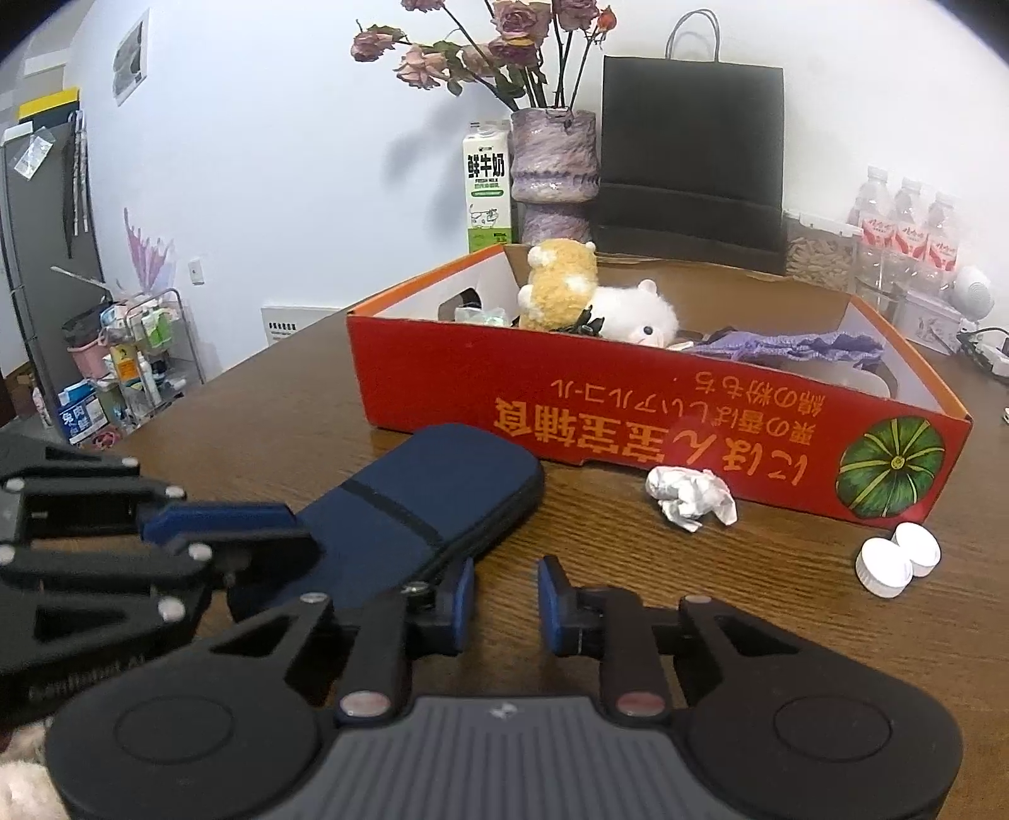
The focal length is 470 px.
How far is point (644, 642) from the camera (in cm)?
7.3
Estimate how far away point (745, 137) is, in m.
0.439
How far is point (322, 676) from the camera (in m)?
0.075
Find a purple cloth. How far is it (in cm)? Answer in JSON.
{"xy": [748, 345], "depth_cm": 20.6}
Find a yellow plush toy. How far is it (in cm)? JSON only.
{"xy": [562, 286], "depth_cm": 32.9}
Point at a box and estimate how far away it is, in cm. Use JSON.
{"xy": [793, 442], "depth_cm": 18.2}
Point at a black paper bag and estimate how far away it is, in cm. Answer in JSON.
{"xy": [692, 135], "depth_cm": 47.4}
